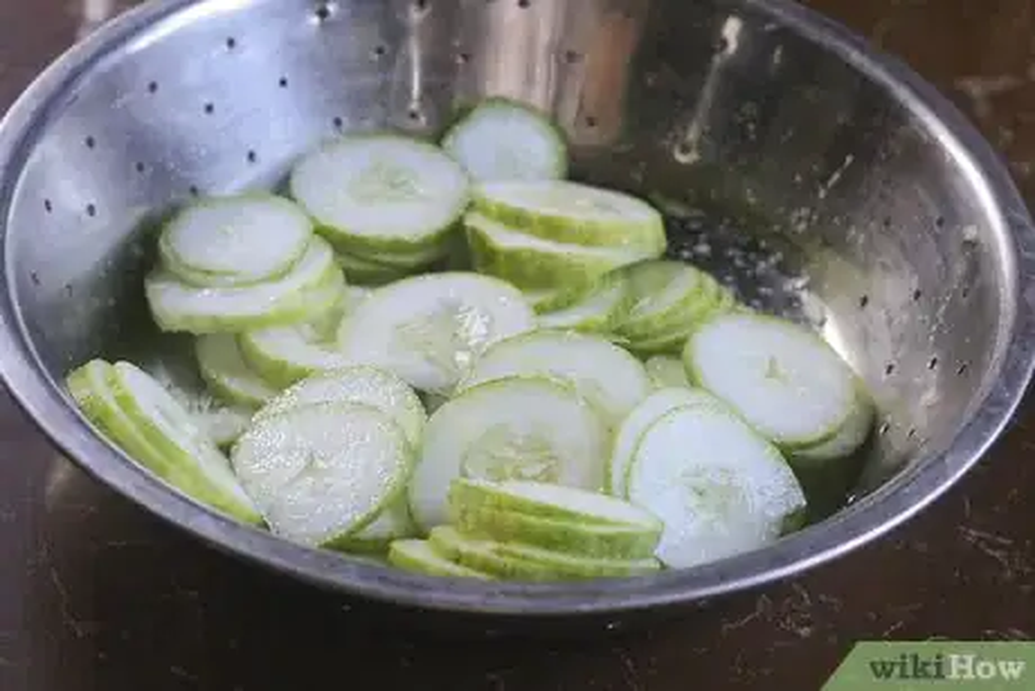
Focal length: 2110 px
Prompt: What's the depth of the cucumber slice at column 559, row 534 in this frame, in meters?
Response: 0.453 m

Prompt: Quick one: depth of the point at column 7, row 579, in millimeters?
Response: 509 mm

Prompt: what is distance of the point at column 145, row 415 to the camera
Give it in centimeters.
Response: 48.4 cm

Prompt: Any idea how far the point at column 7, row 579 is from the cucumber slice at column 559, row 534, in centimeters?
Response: 14.4 cm

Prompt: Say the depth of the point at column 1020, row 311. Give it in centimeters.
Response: 51.0 cm

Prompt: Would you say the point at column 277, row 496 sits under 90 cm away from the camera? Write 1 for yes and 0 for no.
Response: 1

